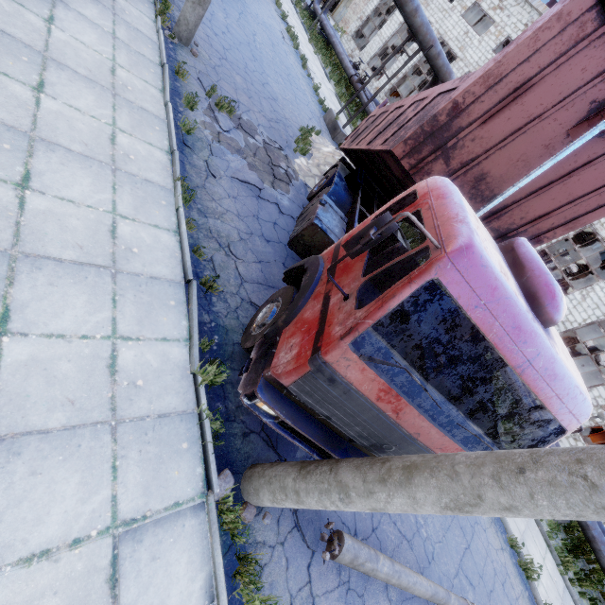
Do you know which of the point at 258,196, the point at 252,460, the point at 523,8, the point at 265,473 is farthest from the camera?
the point at 523,8

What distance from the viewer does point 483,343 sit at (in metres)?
4.35

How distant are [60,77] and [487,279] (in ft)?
23.1

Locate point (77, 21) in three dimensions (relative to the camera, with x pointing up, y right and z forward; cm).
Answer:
(551, -441, 592)

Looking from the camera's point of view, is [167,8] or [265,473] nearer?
[265,473]

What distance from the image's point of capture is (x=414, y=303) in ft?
15.4

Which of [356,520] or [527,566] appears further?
[527,566]

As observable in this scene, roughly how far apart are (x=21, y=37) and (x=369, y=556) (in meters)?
9.74

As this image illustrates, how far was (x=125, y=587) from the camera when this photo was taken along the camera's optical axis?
2789 millimetres

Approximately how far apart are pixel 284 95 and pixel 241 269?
10480 mm

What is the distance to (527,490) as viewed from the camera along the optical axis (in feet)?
6.65

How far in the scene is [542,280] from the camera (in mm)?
2949

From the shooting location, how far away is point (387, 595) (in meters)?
4.85

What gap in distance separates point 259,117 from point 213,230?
6127 millimetres

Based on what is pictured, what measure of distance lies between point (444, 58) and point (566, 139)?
11.6 metres

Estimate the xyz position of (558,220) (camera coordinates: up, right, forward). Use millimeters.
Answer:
(1392, 4352, 5148)

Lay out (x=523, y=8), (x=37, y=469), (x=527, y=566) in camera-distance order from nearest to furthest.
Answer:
1. (x=37, y=469)
2. (x=527, y=566)
3. (x=523, y=8)

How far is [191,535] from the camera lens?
133 inches

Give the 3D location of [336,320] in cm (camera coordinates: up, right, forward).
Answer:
(-18, 32, 290)

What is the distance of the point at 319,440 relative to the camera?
11.4ft

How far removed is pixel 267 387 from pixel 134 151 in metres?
4.94

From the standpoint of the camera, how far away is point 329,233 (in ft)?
19.5
